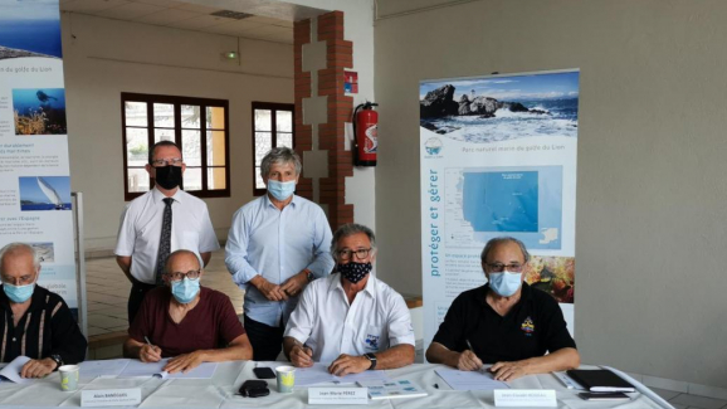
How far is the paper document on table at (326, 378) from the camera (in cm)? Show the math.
Edge pixels: (295, 375), (386, 373)
Physical size ≈ 31.6 cm
Size in pixels = √((386 - 295)² + (375 - 373)²) = 91 px
Focal length ≈ 710 px
Depth = focal length × physical size / size in pixels = 710 × 31.6 / 91 = 246.5 cm
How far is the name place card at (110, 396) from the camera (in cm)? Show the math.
Edge pixels: (80, 397), (142, 396)
Physical size ≈ 19.0 cm
Size in pixels = √((142 - 80)² + (397 - 396)²) = 62 px
Depth = focal length × physical size / size in pixels = 710 × 19.0 / 62 = 217.6 cm
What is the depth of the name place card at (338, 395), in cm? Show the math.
Edge pixels: (307, 395), (368, 395)
Physical size ≈ 18.8 cm
Size in pixels = 368 - 307 = 61 px
Depth = focal length × physical size / size in pixels = 710 × 18.8 / 61 = 218.8 cm
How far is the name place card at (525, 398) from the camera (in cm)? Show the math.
Edge pixels: (493, 398), (557, 398)
Physical size ≈ 18.9 cm
Size in pixels = 557 - 493 = 64 px
Depth = focal length × physical size / size in pixels = 710 × 18.9 / 64 = 209.7 cm
